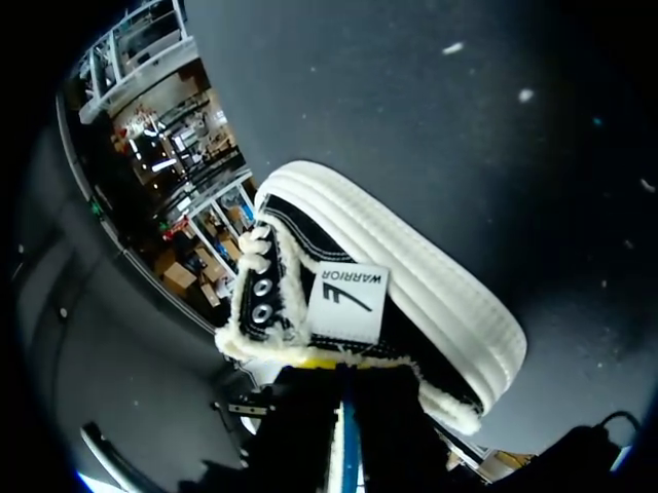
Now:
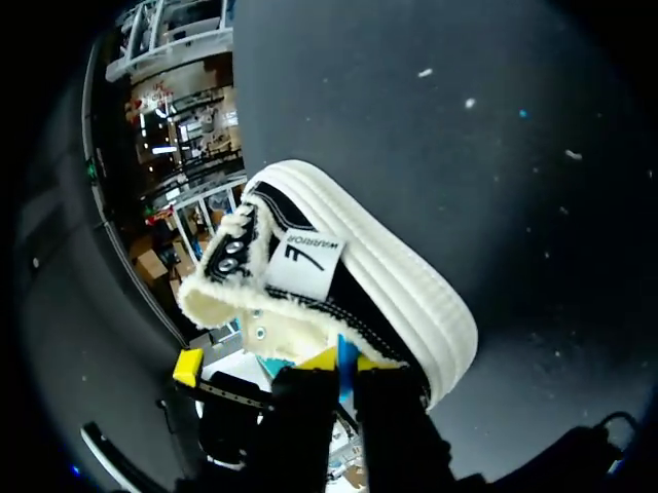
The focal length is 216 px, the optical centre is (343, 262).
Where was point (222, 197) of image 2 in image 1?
[234, 194]
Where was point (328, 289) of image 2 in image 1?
[379, 331]
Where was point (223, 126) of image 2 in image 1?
[217, 126]
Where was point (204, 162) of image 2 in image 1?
[207, 165]
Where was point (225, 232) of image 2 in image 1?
[248, 267]
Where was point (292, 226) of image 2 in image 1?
[321, 253]
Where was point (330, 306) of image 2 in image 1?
[385, 349]
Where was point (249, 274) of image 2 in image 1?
[289, 325]
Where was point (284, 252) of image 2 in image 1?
[322, 292]
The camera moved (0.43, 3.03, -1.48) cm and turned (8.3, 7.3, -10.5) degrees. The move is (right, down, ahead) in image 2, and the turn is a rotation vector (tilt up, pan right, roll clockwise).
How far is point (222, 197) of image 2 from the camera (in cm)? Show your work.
Same point in image 1: (234, 194)
Lens distortion: too large to triangulate
Depth by eye ≈ 220.2 cm
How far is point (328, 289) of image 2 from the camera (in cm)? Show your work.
Same point in image 1: (379, 331)
Lens distortion: small
With the camera's turn undone = (379, 331) rotated by (-8.3, -7.3, 10.5) degrees = (336, 370)
Shift in y = 370 - 289 = 81 px
Pixels from centre = 370 - 262 = 108 px
Depth = (focal length · move down - pixels from centre · move ahead) / shift = (216 · 3.03 - 108 · (-1.48)) / 81 = (654.48 - (-159.84)) / 81 = 814.32 / 81 = 10.1 cm
